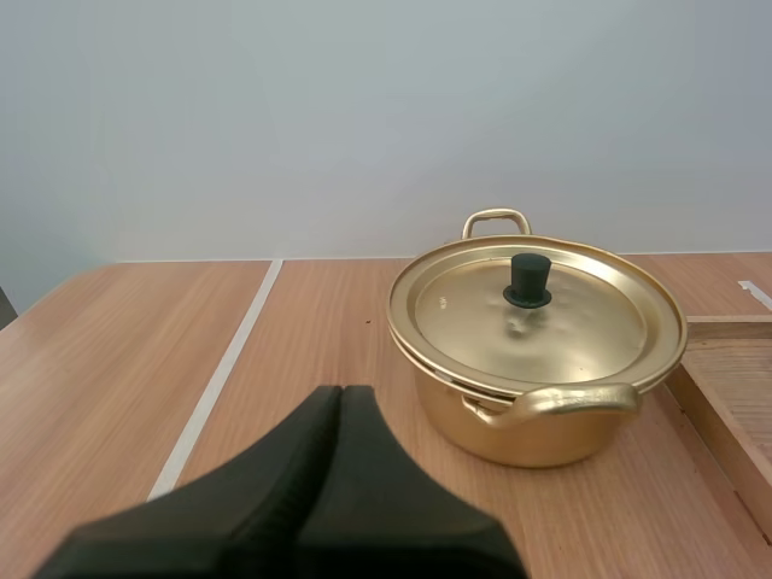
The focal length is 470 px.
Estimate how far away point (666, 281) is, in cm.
43.4
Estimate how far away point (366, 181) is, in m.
0.454
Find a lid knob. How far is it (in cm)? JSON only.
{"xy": [528, 294], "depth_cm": 26.7}
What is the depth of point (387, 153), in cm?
43.9
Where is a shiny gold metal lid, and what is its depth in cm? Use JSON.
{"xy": [609, 326], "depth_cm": 25.8}
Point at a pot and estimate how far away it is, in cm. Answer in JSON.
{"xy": [537, 338], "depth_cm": 24.8}
